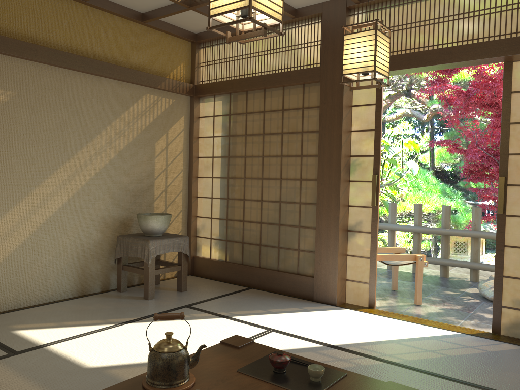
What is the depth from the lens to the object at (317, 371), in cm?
195.4
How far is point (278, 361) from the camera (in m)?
1.992
